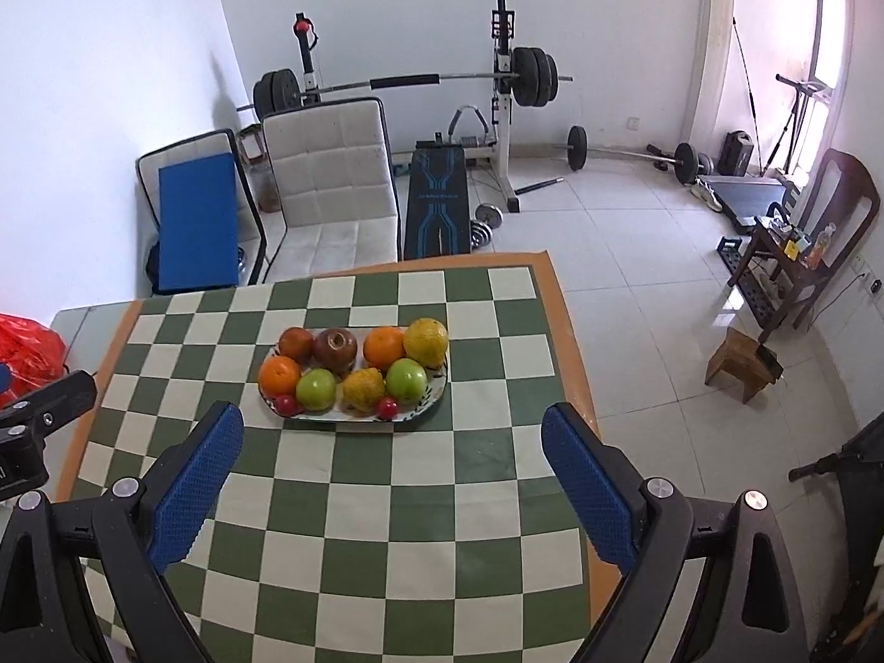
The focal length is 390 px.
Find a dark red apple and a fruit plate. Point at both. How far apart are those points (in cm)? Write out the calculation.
Dark red apple: at (335, 347), depth ≈ 52.6 cm
Fruit plate: at (339, 413), depth ≈ 51.0 cm
Gap across the image ≈ 8.9 cm
Depth gap = 52.6 − 51.0 = 1.6 cm
Straight-line distance = √(gap across the image² + depth gap²) = √(8.9² + 1.6²) = 9.0 cm
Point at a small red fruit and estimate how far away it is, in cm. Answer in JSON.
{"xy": [388, 410], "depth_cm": 47.5}
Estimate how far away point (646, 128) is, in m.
2.08
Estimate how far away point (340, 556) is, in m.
0.39
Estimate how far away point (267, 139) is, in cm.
112.9
